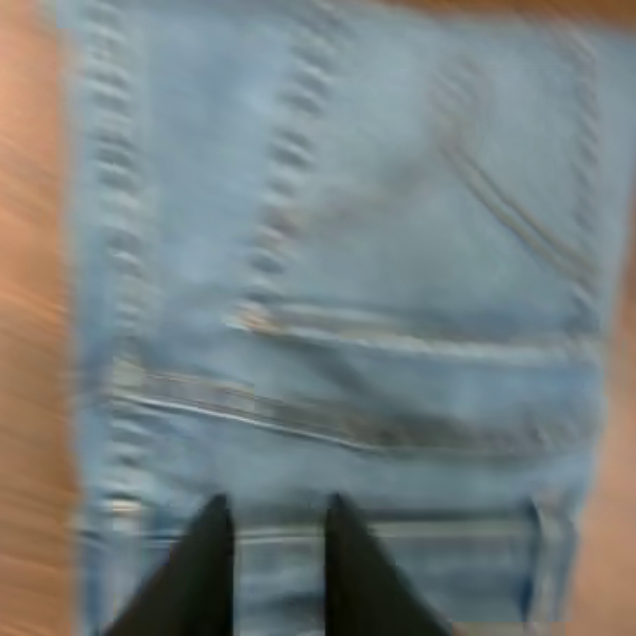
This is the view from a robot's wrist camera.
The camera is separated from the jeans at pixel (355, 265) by 26 cm.
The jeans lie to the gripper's right.
